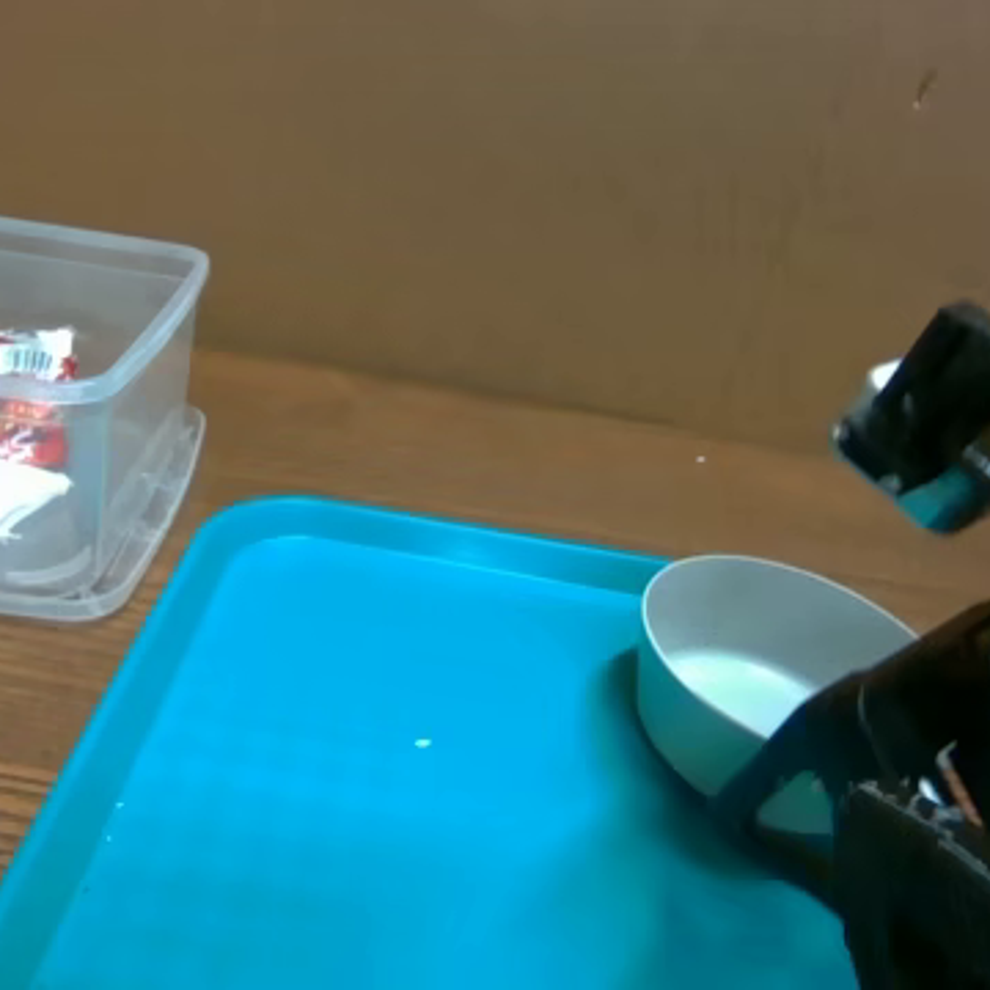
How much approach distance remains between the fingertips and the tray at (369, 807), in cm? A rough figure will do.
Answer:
15
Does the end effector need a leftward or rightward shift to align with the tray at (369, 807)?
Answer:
left
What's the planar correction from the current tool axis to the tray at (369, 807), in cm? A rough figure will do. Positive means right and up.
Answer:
(-1, -15)
